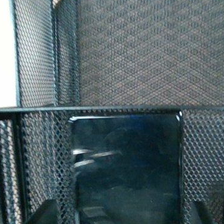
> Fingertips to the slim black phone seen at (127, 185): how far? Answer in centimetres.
Estimated at 1.8 cm.
